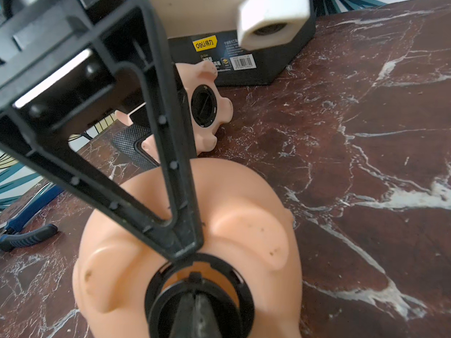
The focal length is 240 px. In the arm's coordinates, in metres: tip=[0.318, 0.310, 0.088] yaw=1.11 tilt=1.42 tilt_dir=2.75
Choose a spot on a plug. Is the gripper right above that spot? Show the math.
Plug: pixel (164, 316)
Spot straight below the gripper: (194, 307)
Offset right in the picture ≈ -0.005 m
Offset up in the picture ≈ -0.008 m
Picture right, in the arm's axes = (cos(yaw), sin(yaw)) = (cos(1.11), sin(1.11)) = (0.445, 0.896)
Picture up, in the arm's axes = (-sin(yaw), cos(yaw)) = (-0.896, 0.445)
Move = offset right × picture right + offset up × picture up = -0.005 × (0.445, 0.896) + (-0.008) × (-0.896, 0.445) = (0.005, -0.008) m
Goal = tip + move = (0.318, 0.310) + (0.005, -0.008) = (0.323, 0.302) m
Length of the move = √(0.005² + (-0.008)²) = 0.009 m
Lined up (within 0.02 m)? 0.009 < 0.02, so yes
